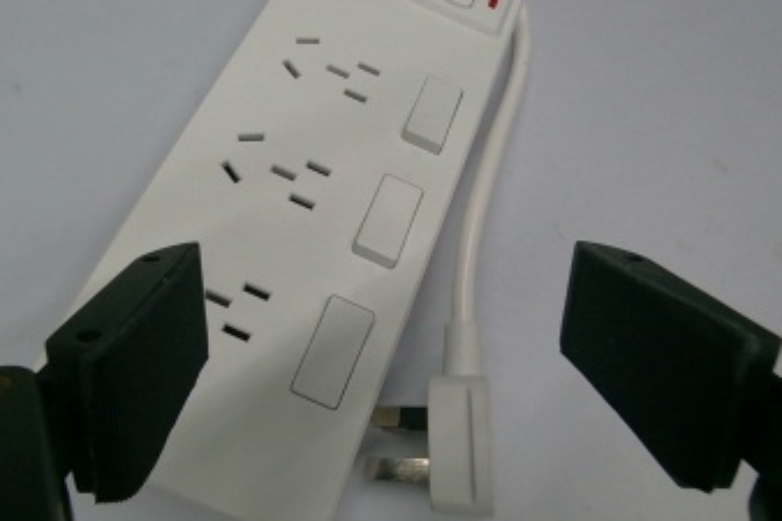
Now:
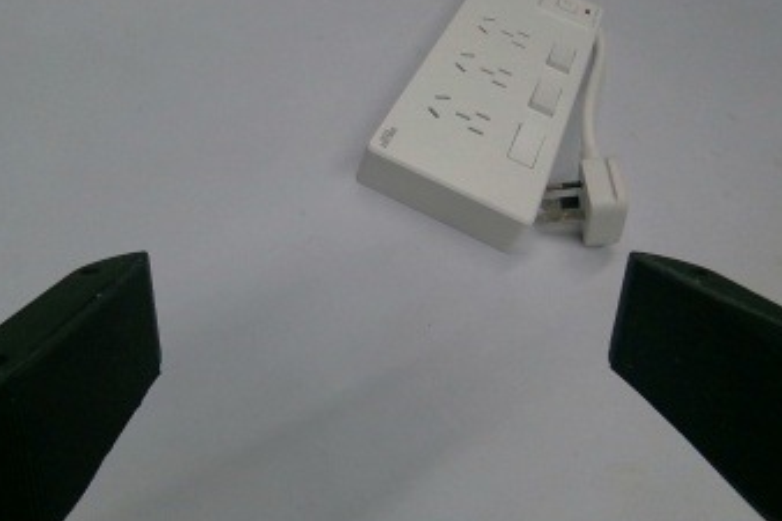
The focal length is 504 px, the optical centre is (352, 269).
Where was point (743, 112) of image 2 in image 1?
[743, 149]
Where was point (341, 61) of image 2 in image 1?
[50, 140]
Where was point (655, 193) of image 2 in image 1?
hidden
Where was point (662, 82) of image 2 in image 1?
[620, 105]
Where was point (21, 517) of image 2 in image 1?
on the gripper
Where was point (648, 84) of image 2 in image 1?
[597, 114]
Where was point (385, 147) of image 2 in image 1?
hidden
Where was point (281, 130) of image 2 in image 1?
out of view
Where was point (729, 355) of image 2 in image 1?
on the gripper
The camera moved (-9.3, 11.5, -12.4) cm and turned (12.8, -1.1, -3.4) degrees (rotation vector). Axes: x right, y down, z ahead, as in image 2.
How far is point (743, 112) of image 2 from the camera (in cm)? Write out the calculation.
In image 1: (743, 149)
Lens distortion: small
Corrected for the turn = (743, 149) rotated by (-12.8, 1.1, 3.4) degrees = (753, 286)
Disparity in y = 286 − 112 = 174 px
Pixels from centre = 286 − 269 = 17 px
Depth = (focal length × move down − pixels from centre × move ahead) ÷ disparity = (504 × 11.5 − 17 × (-12.4)) ÷ 174 = (5796 − (-210.8)) ÷ 174 = 6006.8 ÷ 174 = 34.5 cm
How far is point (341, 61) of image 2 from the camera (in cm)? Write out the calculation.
In image 1: (50, 140)
Lens distortion: small
Corrected for the turn = (50, 140) rotated by (-12.8, 1.1, 3.4) degrees = (78, 240)
Disparity in x = 78 − 341 = -263 px
Pixels from centre = 78 − 352 = -274 px
Depth = (focal length × move right − pixels from centre × move ahead) ÷ disparity = (504 × (-9.3) − (-274) × (-12.4)) ÷ (-263) = (-4687.2 − 3397.6) ÷ (-263) = -8084.8 ÷ (-263) = 30.7 cm
